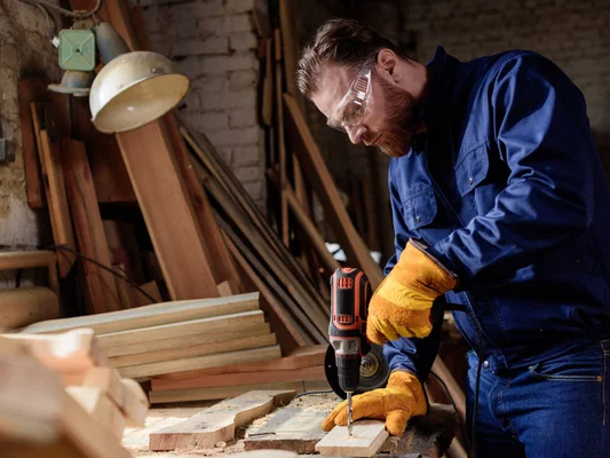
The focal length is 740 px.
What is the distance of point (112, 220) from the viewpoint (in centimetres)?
414

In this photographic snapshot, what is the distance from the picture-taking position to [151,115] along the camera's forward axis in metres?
2.95

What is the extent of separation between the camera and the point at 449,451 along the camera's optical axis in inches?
140

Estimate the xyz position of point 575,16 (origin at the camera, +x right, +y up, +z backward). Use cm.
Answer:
(347, 273, -954)

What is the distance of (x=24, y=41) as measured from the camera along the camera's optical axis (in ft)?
12.2

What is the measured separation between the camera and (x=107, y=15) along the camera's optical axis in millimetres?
3907

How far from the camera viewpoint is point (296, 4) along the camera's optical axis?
7.62 metres

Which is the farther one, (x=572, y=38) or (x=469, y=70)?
(x=572, y=38)

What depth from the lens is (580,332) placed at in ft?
6.35

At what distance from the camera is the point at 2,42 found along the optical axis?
3.53 m

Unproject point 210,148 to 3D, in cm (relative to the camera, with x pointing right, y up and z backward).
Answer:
(-61, 52, -478)

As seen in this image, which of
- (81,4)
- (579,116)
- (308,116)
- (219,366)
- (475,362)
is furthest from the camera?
(308,116)

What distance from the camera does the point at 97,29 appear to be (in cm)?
310

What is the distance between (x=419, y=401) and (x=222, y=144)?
3305 millimetres

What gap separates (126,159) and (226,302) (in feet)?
3.39

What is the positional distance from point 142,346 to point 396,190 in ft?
4.27

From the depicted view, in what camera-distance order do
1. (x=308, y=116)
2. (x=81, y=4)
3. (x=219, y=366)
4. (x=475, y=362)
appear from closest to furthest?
(x=475, y=362) < (x=219, y=366) < (x=81, y=4) < (x=308, y=116)

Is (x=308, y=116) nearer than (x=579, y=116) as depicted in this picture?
No

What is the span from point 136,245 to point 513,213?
2.86m

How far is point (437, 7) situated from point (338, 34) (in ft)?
27.0

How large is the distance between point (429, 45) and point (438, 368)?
21.8ft

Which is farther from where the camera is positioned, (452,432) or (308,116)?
(308,116)

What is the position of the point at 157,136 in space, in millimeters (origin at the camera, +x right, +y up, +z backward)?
(-738, 460, -3698)
